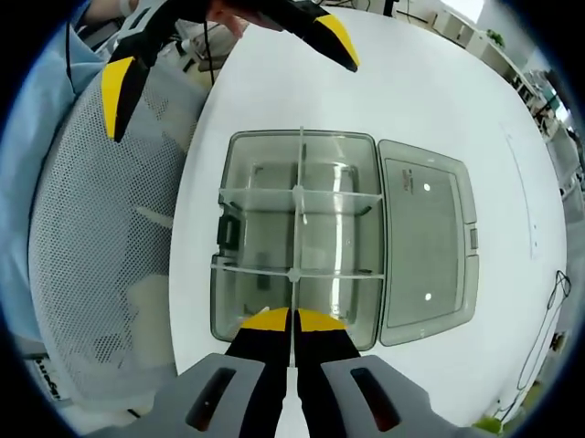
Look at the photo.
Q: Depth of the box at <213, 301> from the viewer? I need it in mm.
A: 117 mm
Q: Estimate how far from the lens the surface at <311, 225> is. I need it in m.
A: 0.168 m
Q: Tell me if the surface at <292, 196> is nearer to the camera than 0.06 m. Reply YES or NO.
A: NO
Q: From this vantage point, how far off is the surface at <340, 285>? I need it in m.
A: 0.156 m
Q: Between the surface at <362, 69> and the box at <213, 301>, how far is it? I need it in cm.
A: 33.7 cm
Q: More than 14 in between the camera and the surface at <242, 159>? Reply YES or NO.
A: NO
